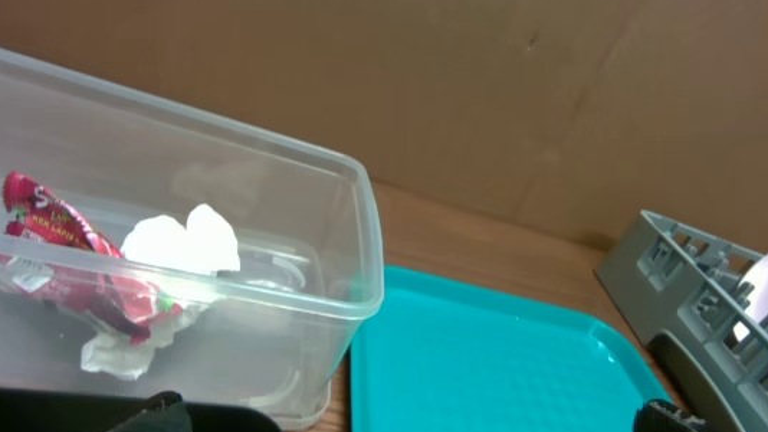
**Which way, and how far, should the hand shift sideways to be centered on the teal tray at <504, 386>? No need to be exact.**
Right by 7 cm

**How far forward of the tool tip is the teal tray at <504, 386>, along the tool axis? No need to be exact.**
Approximately 22 cm

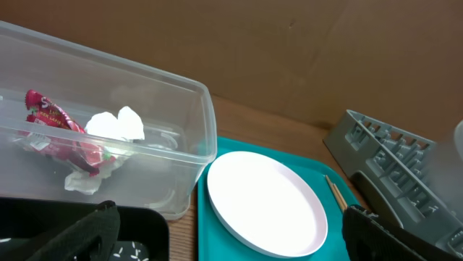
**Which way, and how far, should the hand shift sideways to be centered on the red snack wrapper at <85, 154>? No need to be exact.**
Left by 12 cm

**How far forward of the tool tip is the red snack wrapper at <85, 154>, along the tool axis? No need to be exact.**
Approximately 10 cm

